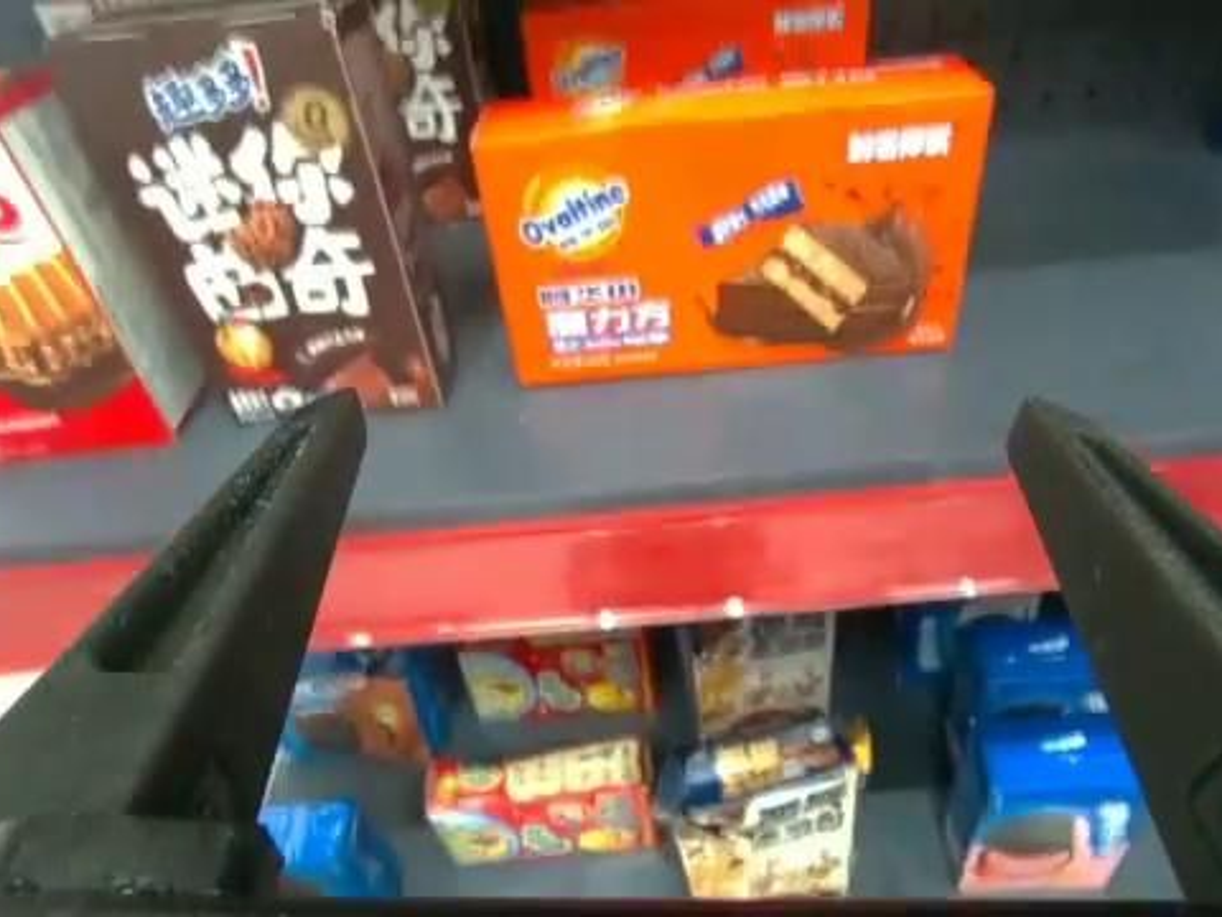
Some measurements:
**Next: overall length of the orange box near (731,217). Answer in cm. Digits only.**
17.1

**As seen in the photo, which lies farther from the camera: the orange box near (731,217) or the grey shelf board near (1200,296)?**
grey shelf board

**Can you estimate how wide the orange box near (731,217) actually is? Answer in cm. Digits only.**
10.4

